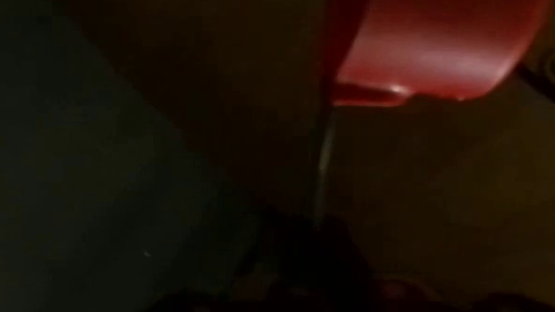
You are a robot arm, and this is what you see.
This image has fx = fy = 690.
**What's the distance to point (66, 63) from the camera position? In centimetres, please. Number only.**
97.9

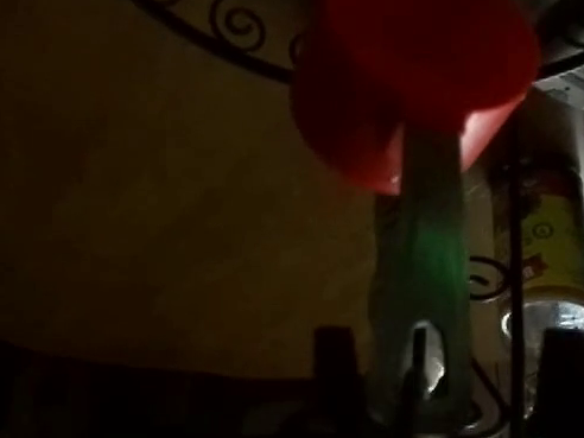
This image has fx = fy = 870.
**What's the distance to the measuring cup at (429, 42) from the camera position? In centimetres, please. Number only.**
19.3

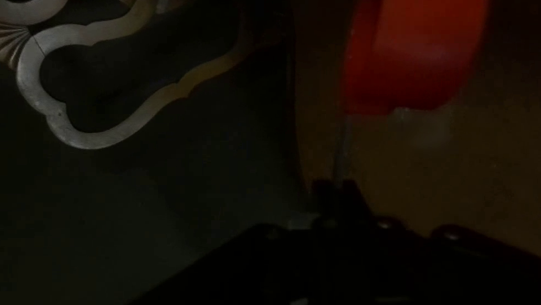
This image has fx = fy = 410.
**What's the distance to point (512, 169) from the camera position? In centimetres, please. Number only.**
23.5

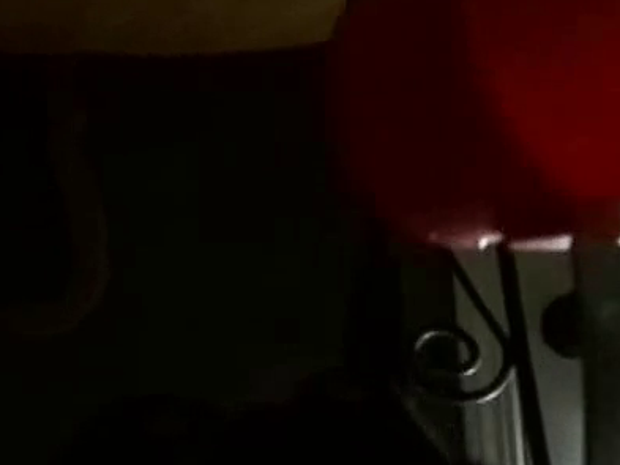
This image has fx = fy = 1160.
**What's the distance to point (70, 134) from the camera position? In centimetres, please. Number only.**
126.2

